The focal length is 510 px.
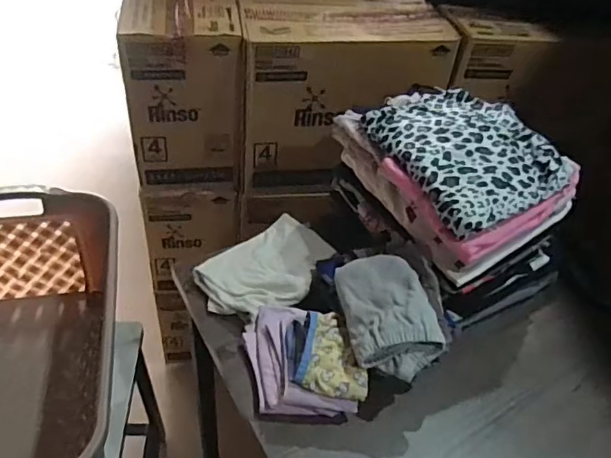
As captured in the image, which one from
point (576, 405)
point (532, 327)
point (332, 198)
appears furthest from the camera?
point (332, 198)

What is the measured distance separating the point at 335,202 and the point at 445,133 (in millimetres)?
301

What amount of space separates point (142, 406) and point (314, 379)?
2.780ft

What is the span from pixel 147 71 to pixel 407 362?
0.658 m

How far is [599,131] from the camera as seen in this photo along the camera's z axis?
1170 millimetres

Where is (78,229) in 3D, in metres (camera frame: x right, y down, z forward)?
(-0.452, 0.001, 1.002)

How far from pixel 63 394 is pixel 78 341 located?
105mm

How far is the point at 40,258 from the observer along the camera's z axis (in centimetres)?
102.0

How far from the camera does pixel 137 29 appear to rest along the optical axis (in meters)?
0.864

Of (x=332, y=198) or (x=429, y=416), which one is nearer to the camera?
(x=429, y=416)

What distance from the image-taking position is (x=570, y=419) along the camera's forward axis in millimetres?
719

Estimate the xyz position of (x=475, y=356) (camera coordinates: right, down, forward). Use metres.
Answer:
(0.248, 0.187, 0.763)

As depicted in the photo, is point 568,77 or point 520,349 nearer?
point 520,349

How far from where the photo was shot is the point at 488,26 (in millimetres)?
979

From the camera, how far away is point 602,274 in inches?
57.39

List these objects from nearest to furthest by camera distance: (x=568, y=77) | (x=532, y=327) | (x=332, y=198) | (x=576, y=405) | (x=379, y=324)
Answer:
1. (x=379, y=324)
2. (x=576, y=405)
3. (x=532, y=327)
4. (x=332, y=198)
5. (x=568, y=77)

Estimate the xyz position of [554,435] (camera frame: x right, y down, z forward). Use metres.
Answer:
(0.331, 0.275, 0.699)

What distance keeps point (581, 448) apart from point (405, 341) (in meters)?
0.283

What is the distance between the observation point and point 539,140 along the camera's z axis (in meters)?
0.748

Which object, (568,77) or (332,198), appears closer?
(332,198)

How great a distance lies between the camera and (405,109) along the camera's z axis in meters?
0.795

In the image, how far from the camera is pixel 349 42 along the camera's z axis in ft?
3.044

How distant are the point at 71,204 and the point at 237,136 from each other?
349 millimetres
